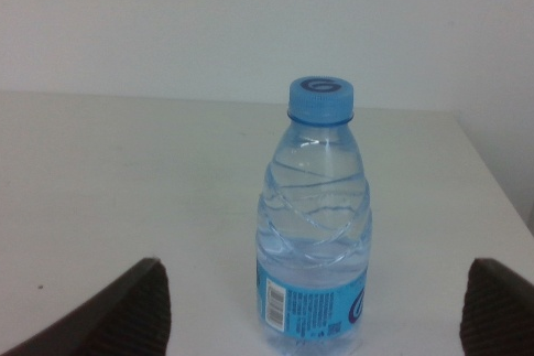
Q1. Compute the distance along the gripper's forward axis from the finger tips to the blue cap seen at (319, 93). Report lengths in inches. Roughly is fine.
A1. approx. 5in

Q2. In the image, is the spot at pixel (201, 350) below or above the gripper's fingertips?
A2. below

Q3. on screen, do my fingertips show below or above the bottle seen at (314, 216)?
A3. below

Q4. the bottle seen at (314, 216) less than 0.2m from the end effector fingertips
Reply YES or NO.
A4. YES

